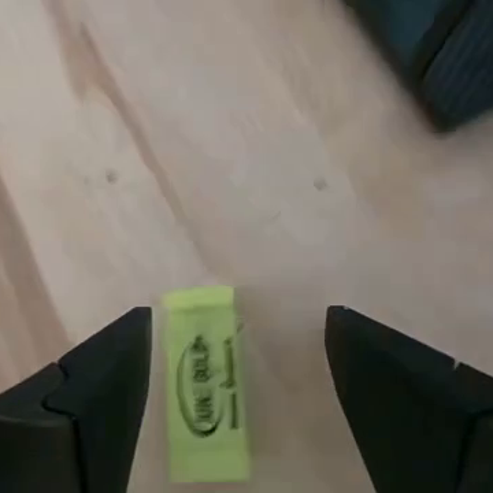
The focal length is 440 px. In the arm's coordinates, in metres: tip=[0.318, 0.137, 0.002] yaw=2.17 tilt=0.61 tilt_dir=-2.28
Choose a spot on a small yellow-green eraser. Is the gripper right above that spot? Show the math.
Small yellow-green eraser: pixel (203, 403)
Where the gripper would land: (241, 325)
Offset right in the picture ≈ -0.010 m
Offset up in the picture ≈ -0.021 m
Picture right, in the arm's axes = (cos(yaw), sin(yaw)) = (cos(2.17), sin(2.17)) = (-0.564, 0.826)
Picture up, in the arm's axes = (-sin(yaw), cos(yaw)) = (-0.826, -0.564)
Move = offset right × picture right + offset up × picture up = -0.010 × (-0.564, 0.826) + (-0.021) × (-0.826, -0.564) = (0.023, 0.004) m
New position = tip + move = (0.318, 0.137) + (0.023, 0.004) = (0.341, 0.141) m
Length of the move = √(0.023² + 0.004²) = 0.023 m
Lined up (within 0.02 m)? 0.023 ≥ 0.02, so no
